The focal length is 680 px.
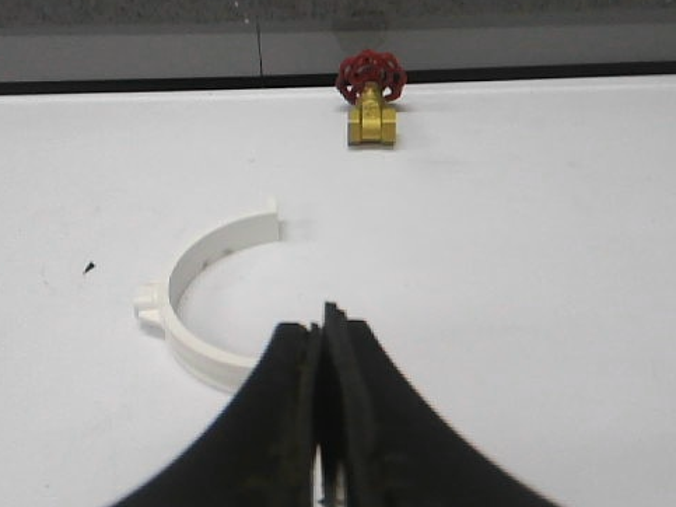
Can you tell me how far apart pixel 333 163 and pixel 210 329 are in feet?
0.560

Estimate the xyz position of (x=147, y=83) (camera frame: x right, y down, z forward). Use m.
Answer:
(-0.161, -0.143, 0.568)

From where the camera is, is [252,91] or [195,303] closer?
[195,303]

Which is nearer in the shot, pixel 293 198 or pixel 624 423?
pixel 624 423

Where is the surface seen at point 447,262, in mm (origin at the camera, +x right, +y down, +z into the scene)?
(60, 5, 382)

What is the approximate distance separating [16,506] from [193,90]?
1.264 feet

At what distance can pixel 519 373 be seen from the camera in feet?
1.047

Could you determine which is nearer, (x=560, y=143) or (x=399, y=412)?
(x=399, y=412)

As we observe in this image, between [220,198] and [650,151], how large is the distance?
0.290 m

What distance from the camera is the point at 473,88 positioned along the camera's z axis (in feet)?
1.828

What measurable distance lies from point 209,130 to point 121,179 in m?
0.083

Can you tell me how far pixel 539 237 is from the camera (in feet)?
1.303

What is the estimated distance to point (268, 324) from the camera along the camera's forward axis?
34.7 centimetres

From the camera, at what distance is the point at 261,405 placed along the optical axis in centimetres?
9.2

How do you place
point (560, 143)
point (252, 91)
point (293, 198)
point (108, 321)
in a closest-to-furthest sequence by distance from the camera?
point (108, 321)
point (293, 198)
point (560, 143)
point (252, 91)

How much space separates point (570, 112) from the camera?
0.517m

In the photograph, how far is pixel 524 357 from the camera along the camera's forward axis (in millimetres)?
327

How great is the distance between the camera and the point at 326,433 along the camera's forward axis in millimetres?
117

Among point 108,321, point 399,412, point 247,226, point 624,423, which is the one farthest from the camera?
point 247,226

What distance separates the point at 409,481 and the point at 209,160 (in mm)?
423

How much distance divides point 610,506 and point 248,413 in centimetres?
22.5

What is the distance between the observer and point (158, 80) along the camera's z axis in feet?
1.863

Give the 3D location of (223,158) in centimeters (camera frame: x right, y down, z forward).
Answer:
(-8.0, -6.6, 47.6)
